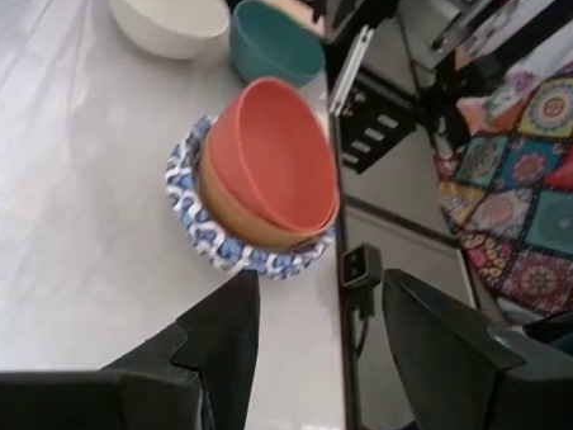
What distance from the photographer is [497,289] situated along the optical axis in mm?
2217

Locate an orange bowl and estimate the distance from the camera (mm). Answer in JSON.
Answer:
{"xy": [235, 203], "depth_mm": 361}

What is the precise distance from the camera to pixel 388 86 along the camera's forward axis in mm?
833

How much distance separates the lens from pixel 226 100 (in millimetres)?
584

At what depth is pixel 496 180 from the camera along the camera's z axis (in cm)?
249.5

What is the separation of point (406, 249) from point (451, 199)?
78.4 centimetres

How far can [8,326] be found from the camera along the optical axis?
309mm

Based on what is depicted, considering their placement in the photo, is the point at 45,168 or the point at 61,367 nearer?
the point at 61,367

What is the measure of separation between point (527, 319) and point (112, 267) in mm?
2188

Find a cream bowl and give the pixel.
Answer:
(169, 15)

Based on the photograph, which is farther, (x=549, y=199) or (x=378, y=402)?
(x=549, y=199)

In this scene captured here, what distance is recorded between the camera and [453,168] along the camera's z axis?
2827mm

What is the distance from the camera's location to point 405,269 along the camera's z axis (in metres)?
2.069

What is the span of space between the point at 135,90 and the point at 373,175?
1975 millimetres

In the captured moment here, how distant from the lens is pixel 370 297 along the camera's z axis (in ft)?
1.584

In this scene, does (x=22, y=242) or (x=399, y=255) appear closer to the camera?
(x=22, y=242)

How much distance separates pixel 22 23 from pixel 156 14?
17.1cm

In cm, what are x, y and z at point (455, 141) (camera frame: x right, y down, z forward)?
(119.8, -52.0, 291.6)

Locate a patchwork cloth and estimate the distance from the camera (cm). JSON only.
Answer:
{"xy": [559, 137], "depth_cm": 223.9}

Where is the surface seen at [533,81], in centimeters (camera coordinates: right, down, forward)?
(151.7, -81.9, 252.6)
